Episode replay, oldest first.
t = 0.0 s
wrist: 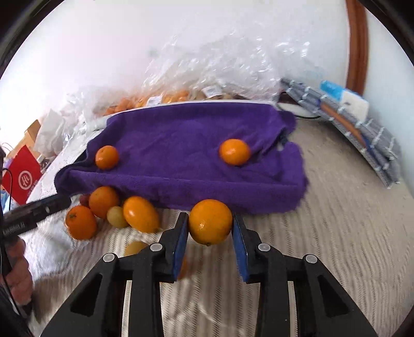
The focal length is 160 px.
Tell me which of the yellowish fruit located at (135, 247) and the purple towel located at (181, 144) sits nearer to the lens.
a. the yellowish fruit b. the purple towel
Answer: a. the yellowish fruit
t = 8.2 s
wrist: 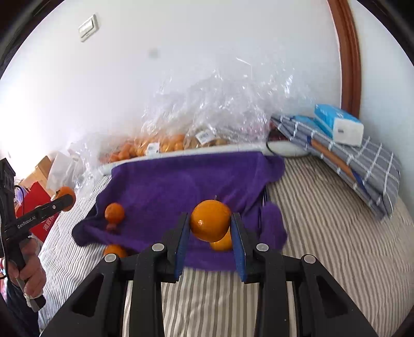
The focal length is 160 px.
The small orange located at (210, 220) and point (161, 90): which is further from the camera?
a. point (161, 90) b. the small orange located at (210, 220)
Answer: a. point (161, 90)
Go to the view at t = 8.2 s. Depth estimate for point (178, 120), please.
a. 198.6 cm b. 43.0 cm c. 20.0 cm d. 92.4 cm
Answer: b. 43.0 cm
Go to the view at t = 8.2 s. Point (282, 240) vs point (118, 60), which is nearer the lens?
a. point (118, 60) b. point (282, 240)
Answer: b. point (282, 240)
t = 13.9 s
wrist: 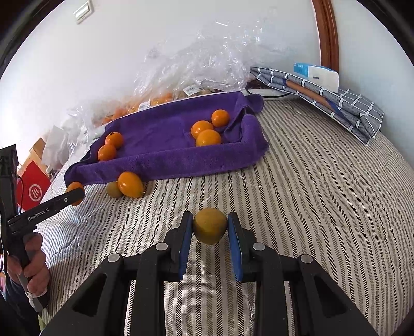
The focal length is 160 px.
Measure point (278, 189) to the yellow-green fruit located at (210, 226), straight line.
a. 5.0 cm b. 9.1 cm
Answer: b. 9.1 cm
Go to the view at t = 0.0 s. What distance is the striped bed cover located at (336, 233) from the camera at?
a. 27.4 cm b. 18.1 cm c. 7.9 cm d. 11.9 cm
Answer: d. 11.9 cm
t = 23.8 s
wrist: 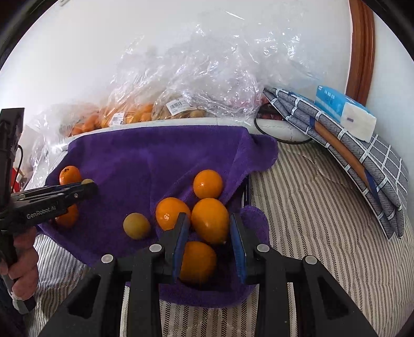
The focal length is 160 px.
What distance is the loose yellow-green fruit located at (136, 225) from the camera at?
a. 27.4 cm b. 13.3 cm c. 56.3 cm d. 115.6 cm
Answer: b. 13.3 cm
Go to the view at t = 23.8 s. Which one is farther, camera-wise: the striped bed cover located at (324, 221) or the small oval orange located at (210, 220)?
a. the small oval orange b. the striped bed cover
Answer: b. the striped bed cover
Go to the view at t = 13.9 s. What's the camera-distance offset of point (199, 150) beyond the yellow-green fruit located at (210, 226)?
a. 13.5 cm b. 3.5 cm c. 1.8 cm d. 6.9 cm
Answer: d. 6.9 cm
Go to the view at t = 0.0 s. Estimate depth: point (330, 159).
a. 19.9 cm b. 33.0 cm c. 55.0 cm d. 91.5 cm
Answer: a. 19.9 cm
